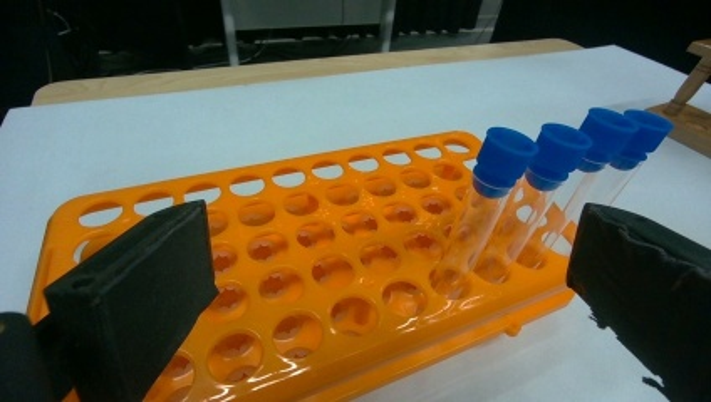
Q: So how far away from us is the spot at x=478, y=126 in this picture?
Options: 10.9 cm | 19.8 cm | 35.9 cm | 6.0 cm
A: 35.9 cm
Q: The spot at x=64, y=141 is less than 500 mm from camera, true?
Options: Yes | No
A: Yes
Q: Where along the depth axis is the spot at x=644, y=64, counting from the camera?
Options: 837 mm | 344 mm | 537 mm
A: 537 mm
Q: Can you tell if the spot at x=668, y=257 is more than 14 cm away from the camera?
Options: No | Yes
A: No
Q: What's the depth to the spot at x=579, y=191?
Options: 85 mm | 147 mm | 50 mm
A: 147 mm
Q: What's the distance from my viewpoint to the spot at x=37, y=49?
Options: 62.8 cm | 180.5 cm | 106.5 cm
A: 106.5 cm
